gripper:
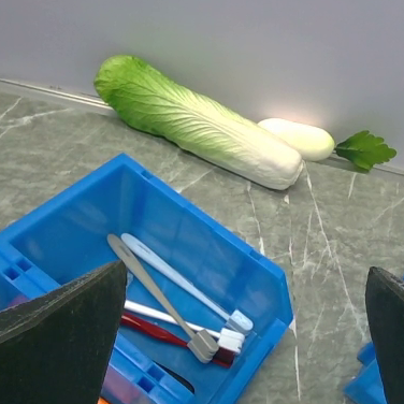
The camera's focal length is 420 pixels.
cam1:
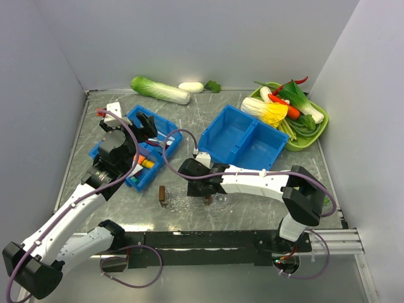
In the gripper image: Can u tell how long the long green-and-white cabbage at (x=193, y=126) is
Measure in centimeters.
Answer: I make the long green-and-white cabbage at (x=193, y=126) about 30.2 centimetres.
